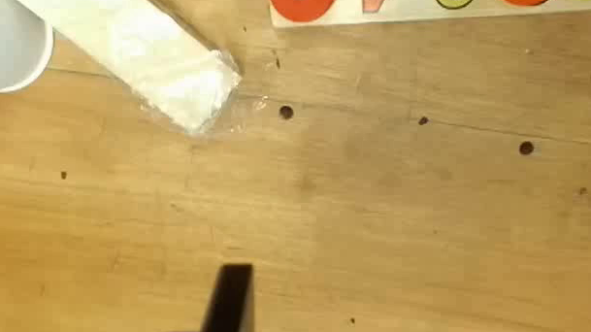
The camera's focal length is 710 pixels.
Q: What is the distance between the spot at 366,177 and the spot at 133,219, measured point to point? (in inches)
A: 6.8
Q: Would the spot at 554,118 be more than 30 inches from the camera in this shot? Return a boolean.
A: False
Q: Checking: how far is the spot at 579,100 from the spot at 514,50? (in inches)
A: 2.1
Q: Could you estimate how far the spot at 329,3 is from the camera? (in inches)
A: 15.8
